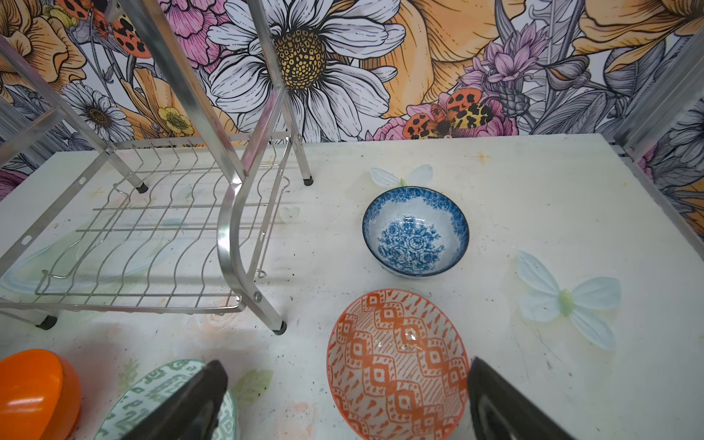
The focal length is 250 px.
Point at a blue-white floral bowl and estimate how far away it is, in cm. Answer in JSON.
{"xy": [414, 223], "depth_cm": 33.2}
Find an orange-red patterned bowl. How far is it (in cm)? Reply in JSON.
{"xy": [397, 356], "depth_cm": 25.1}
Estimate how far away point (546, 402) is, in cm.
22.7
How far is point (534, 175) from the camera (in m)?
0.38
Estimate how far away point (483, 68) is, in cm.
38.2
